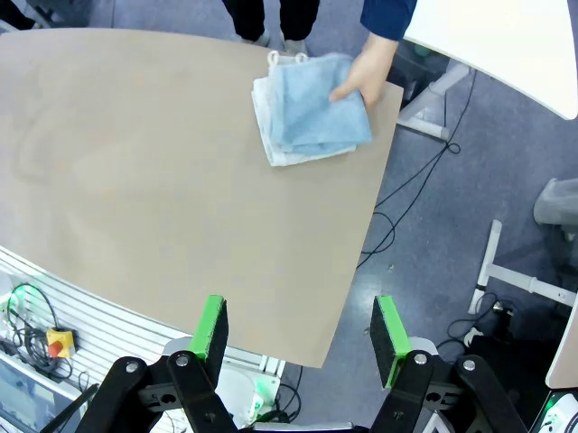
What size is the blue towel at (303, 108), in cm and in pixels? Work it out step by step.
Actual size ~ 15.8 cm
Endpoints: (271, 115), (362, 97)
Size in the image = sqrt((362 - 271)**2 + (115 - 97)**2) = 93 px
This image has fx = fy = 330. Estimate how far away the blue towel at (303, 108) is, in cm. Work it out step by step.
Depth = focal length * actual size / size in the image = 330 * 15.8 / 93 = 56.1 cm
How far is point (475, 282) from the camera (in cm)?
150.9
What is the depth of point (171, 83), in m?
0.60
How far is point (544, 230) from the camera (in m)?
1.49
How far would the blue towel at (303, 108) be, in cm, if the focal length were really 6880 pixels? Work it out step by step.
Depth = focal length * actual size / size in the image = 6880 * 15.8 / 93 = 1168.9 cm
